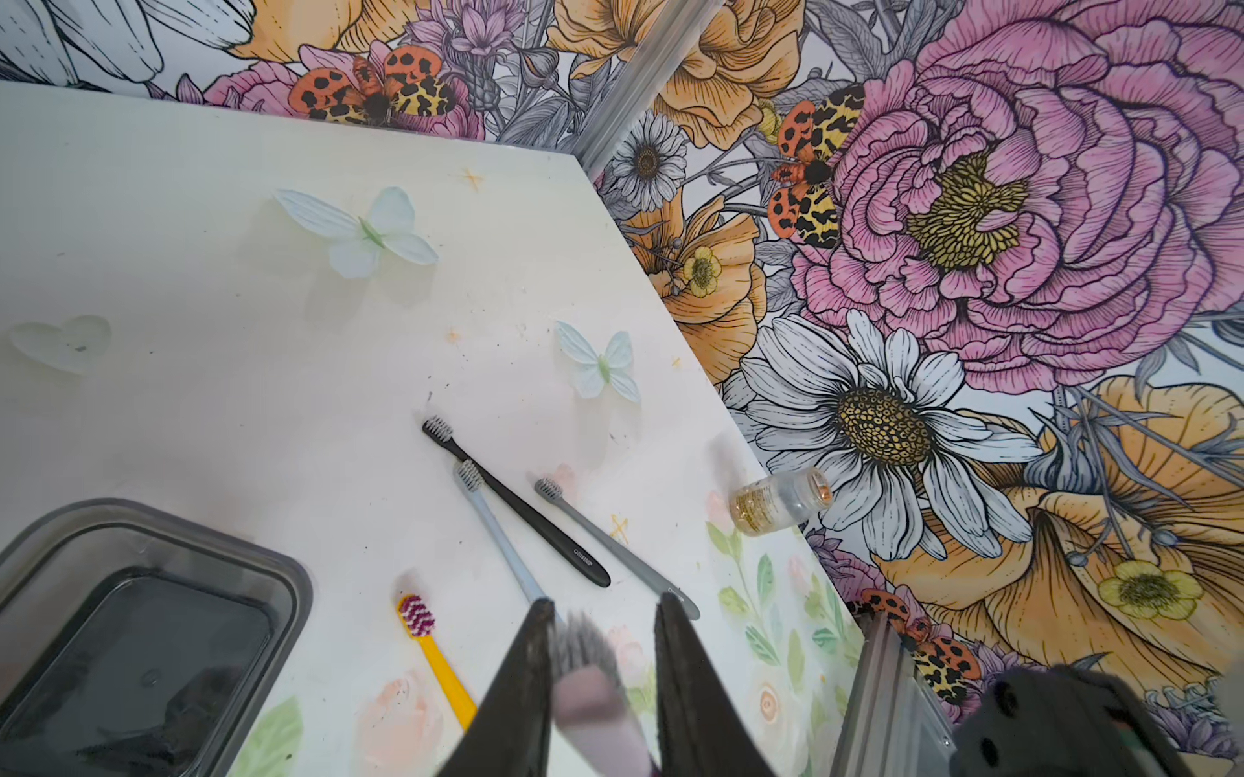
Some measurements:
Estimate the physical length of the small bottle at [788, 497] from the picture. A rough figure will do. ~10cm
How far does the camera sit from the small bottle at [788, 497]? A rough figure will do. ~44cm
